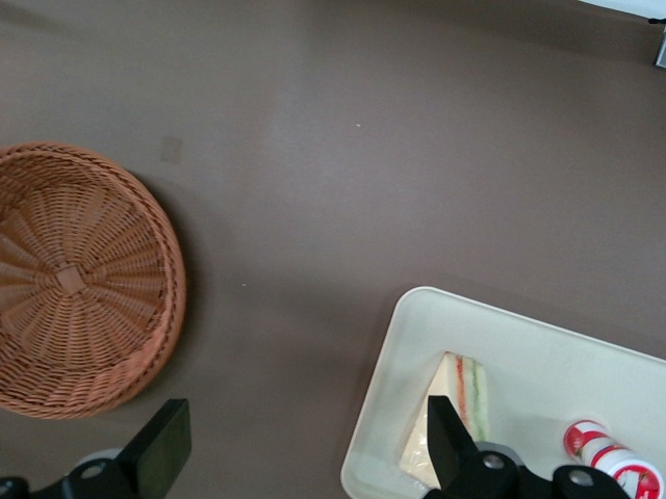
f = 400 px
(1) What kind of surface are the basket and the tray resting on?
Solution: They are resting on a plain, smooth grey-brown surface.
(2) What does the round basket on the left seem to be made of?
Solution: Woven wicker or rattan
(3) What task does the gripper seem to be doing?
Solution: Probably picking up food items
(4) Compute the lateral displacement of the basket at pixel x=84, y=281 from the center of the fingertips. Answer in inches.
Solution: 10.8 in left.
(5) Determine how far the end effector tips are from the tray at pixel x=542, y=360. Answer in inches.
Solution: Approximately 15.2 in.
